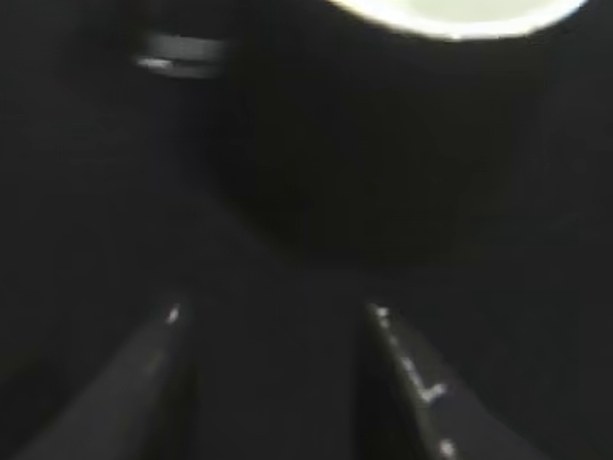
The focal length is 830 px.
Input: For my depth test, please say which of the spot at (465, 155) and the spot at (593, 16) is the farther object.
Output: The spot at (593, 16)
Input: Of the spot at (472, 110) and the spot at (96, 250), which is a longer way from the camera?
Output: The spot at (96, 250)
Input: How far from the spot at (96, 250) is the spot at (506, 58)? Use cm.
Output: 12 centimetres
